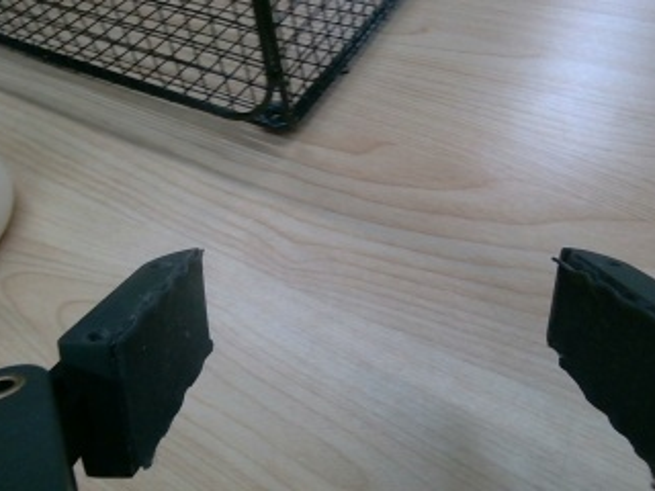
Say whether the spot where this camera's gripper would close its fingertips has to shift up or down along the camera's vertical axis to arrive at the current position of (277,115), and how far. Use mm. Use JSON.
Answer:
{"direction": "up", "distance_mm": 67}

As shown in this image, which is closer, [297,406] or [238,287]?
[297,406]

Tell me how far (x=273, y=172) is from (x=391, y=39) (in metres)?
0.116

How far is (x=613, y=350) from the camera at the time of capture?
75 millimetres

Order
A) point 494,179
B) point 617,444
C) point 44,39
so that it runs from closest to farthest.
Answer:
point 617,444
point 494,179
point 44,39

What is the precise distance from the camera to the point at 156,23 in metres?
0.266

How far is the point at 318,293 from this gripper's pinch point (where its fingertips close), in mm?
56

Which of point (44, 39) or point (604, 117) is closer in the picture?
point (604, 117)

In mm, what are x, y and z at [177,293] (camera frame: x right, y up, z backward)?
(-27, -9, -82)

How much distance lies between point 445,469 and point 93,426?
10.1 cm

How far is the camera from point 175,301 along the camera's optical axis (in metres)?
0.081

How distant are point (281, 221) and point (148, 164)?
73 mm

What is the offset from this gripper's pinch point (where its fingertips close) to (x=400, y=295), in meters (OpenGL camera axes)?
(0.014, -0.012, -0.050)

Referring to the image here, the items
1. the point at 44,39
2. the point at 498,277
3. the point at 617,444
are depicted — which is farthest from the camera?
the point at 44,39

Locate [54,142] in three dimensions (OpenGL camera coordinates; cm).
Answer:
(-13.3, 5.0, -21.9)

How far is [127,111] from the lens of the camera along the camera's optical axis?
228 mm

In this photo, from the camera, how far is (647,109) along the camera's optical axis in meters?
0.207

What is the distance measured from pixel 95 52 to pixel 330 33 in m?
0.134

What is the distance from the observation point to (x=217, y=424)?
0.463 ft

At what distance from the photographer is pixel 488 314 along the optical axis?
15.5 cm

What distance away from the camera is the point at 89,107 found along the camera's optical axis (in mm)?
232

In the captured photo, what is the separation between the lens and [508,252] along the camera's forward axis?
169 mm

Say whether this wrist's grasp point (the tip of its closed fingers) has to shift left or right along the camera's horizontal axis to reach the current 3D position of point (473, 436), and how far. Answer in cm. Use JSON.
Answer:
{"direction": "right", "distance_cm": 3.2}

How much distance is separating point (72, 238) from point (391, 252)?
0.131 meters

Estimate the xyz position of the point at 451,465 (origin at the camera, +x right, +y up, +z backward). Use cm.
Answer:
(3.7, -6.5, -13.0)

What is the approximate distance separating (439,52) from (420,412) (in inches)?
7.53

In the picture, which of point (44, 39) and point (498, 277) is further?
point (44, 39)
